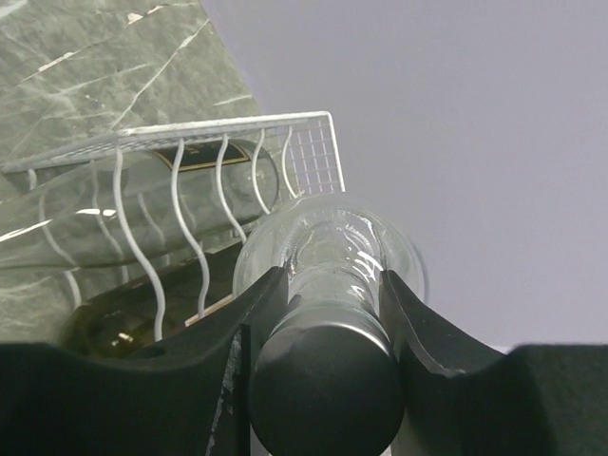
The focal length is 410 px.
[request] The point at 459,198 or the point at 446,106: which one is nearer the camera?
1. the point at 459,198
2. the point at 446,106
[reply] 2.
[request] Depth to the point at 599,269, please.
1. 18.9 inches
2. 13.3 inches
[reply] 1.
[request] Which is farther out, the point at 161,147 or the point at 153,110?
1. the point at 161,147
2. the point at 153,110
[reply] 2.
